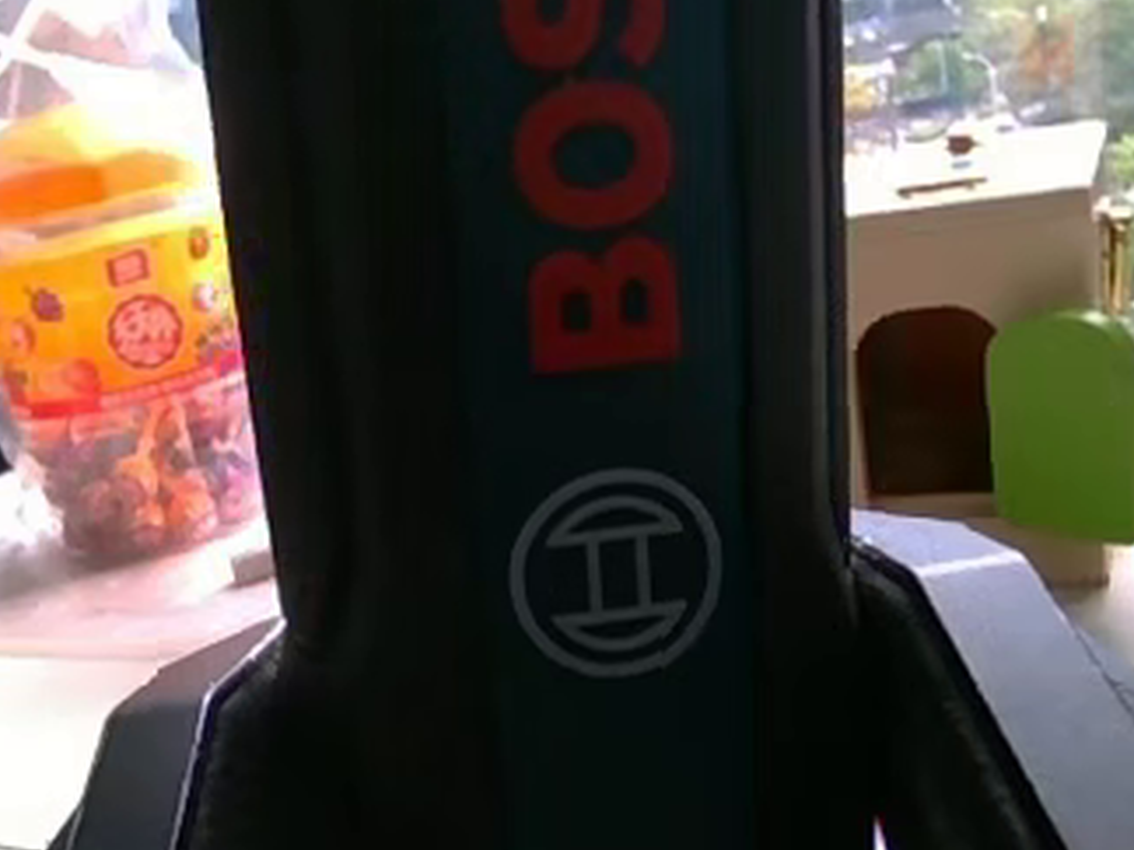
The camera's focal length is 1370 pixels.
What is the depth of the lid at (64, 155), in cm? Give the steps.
Actual size ~ 4.5 cm
Edges: (57, 111), (74, 211)
Size in the image = sqrt((74 - 57)**2 + (211 - 111)**2) = 101 px
Depth = focal length * actual size / size in the image = 1370 * 4.5 / 101 = 61.0 cm
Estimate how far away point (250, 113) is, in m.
0.069
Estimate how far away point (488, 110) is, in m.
0.064
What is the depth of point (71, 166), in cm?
58.9
